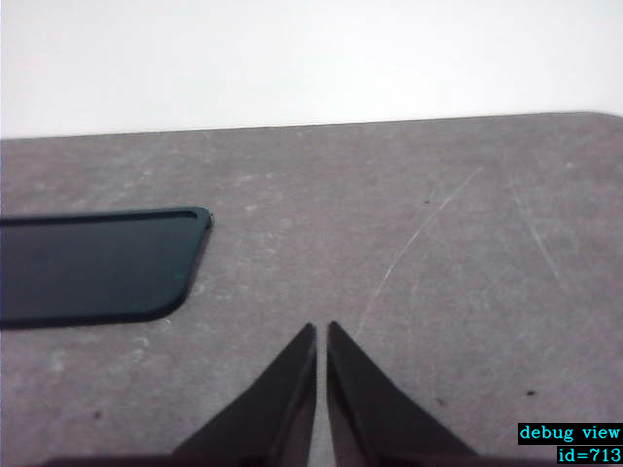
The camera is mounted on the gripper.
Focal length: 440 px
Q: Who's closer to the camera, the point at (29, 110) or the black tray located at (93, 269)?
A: The black tray located at (93, 269).
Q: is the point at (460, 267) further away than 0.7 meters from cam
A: No.
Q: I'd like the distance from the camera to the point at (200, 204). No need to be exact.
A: Around 0.48 meters.
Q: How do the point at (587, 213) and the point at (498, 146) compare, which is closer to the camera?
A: The point at (587, 213).
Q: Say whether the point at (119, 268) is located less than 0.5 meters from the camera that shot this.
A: Yes.
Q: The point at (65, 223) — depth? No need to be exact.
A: Around 0.44 meters.
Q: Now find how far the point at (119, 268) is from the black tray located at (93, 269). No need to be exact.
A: Around 0.02 meters.
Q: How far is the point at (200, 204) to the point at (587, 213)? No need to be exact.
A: Around 0.40 meters.
